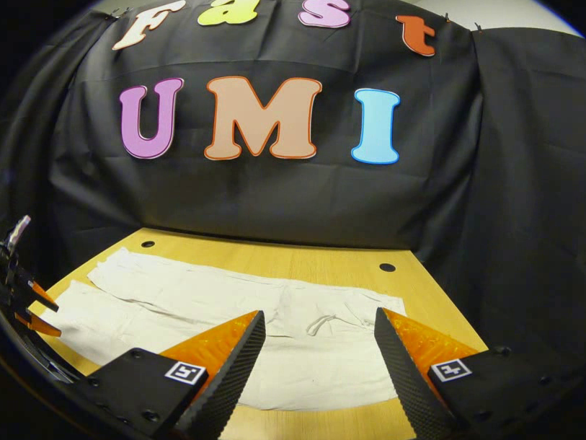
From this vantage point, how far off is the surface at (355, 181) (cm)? 67.8 cm.
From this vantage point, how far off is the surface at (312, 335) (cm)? 39.8 cm.
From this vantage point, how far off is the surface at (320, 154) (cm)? 64.7 cm.
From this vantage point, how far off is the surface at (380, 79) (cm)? 54.2 cm.
